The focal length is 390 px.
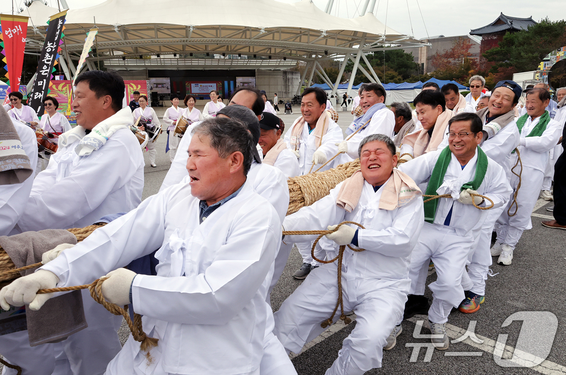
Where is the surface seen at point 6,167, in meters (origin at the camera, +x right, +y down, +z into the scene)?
(-1.33, -0.10, 1.88)

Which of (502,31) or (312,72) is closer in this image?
(312,72)

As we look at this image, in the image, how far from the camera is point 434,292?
121 inches

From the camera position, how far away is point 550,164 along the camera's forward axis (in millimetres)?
7258

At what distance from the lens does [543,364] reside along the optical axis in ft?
8.97

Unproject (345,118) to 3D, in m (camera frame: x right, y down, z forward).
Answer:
(4.22, -4.62, 26.22)

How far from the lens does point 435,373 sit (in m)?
2.69

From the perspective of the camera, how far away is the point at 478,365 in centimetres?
276

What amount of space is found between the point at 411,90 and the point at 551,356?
40662 millimetres

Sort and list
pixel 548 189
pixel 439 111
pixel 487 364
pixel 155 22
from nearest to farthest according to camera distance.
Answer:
pixel 487 364 → pixel 439 111 → pixel 548 189 → pixel 155 22

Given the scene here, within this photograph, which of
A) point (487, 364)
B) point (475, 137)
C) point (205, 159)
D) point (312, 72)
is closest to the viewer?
point (205, 159)

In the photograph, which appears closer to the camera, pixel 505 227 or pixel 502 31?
pixel 505 227

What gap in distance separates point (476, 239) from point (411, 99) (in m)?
39.8

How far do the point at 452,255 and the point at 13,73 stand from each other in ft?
34.3

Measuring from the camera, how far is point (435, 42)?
67.4m

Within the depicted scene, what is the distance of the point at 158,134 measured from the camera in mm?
10164

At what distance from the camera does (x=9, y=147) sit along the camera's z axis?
74.9 inches

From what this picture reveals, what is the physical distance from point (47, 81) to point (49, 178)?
26.6ft

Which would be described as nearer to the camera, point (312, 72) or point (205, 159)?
point (205, 159)

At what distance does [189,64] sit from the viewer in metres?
43.0

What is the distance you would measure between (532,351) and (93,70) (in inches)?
145

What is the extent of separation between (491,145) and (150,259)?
11.9ft

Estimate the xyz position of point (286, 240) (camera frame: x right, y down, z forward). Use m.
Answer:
(0.02, 0.36, 2.64)
